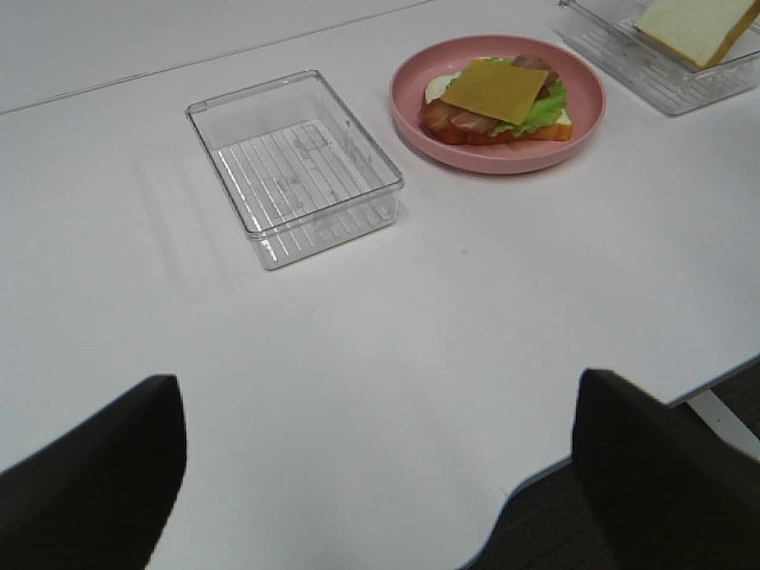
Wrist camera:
Q1. Give the along-axis distance from the fingertip plane to the plate at pixel (518, 157). I need it in millimeters.
A1. about 412 millimeters

Q2. With respect to the gripper, is the plate at pixel (518, 157) located on the left or on the right?
A2. right

